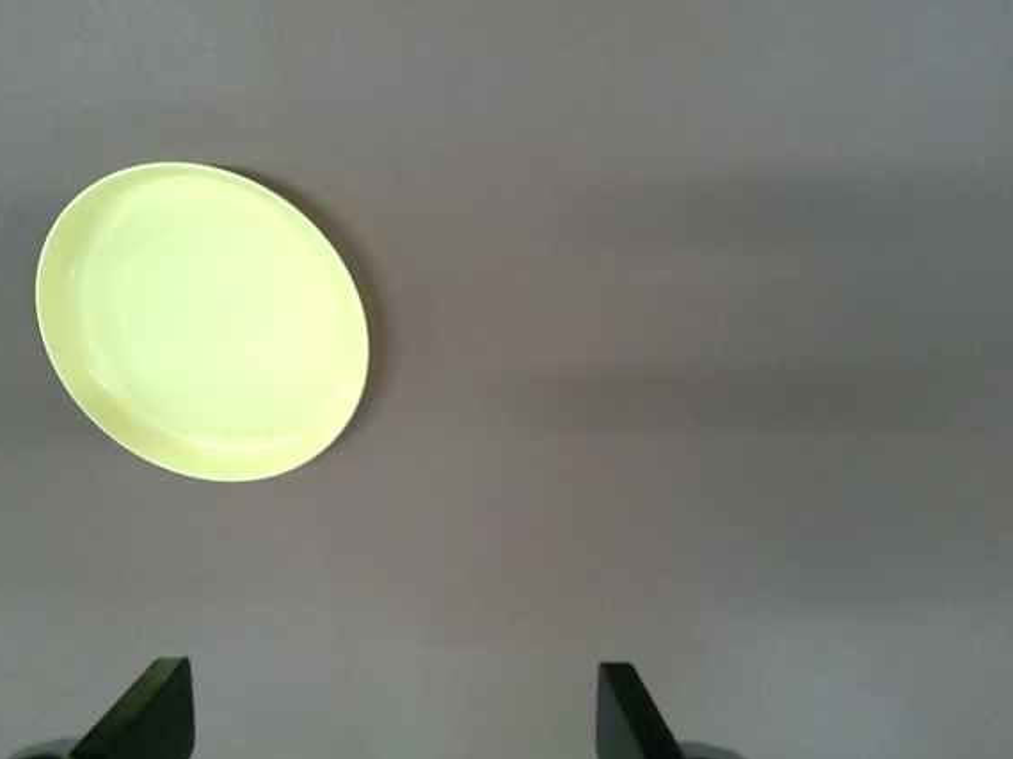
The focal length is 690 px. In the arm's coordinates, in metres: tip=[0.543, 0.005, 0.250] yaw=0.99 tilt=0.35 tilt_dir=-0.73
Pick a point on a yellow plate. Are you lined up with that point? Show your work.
Yellow plate: at (201, 319)
Going straight down, the gripper lands at: (448, 337)
Gap right in the picture ≈ -0.141 m
Gap up in the picture ≈ 0.010 m
Picture right, in the arm's axes = (cos(yaw), sin(yaw)) = (cos(0.99), sin(0.99)) = (0.549, 0.836)
Picture up, in the arm's axes = (-sin(yaw), cos(yaw)) = (-0.836, 0.549)
Move = gap right × picture right + gap up × picture up = -0.141 × (0.549, 0.836) + 0.010 × (-0.836, 0.549) = (-0.086, -0.112) m
Target = tip + move = (0.543, 0.005) + (-0.086, -0.112) = (0.457, -0.107) m
Distance to move = √((-0.086)² + (-0.112)²) = 0.141 m
Lined up (within 0.02 m)? 0.141 ≥ 0.02, so no
